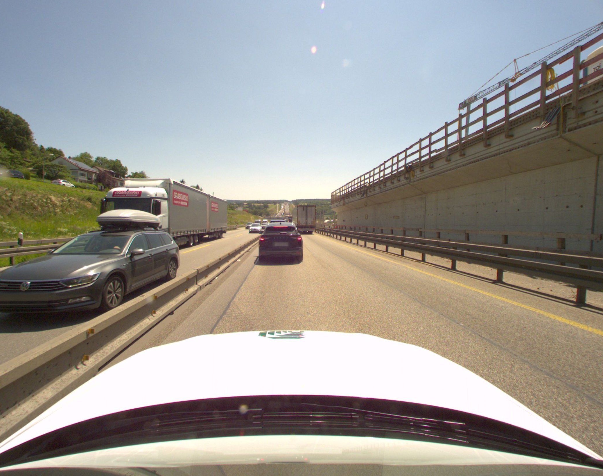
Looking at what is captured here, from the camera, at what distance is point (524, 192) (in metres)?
11.8

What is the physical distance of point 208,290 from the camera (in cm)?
644

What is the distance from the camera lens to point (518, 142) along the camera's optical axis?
10618 millimetres

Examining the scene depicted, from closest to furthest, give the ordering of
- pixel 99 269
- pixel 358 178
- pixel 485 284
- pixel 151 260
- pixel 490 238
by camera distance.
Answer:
1. pixel 99 269
2. pixel 151 260
3. pixel 485 284
4. pixel 490 238
5. pixel 358 178

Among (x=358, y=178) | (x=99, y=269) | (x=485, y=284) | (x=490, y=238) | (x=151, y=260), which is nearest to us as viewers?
(x=99, y=269)

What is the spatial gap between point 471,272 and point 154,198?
13.6 m

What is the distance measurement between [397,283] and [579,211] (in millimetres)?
7139

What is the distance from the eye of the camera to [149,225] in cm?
727

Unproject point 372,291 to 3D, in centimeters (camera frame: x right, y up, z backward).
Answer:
(155, -117, -657)

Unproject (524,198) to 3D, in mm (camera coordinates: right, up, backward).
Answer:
(8637, 1561, -11789)

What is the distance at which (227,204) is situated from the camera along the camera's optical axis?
31253 mm

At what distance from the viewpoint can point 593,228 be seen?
369 inches

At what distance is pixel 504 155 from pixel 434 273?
604cm

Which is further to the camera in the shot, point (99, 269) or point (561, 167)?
point (561, 167)

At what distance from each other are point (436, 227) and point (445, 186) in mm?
2631

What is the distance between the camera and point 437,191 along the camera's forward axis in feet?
58.9

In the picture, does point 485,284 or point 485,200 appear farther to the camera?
point 485,200

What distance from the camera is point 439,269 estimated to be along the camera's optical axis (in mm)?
9731

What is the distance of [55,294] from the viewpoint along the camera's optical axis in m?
4.92

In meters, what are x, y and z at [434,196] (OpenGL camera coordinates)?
(8.17, 2.61, -18.25)

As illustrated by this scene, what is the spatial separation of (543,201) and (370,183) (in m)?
16.6

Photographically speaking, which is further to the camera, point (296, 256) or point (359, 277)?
point (296, 256)

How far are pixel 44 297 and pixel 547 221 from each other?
1493 cm
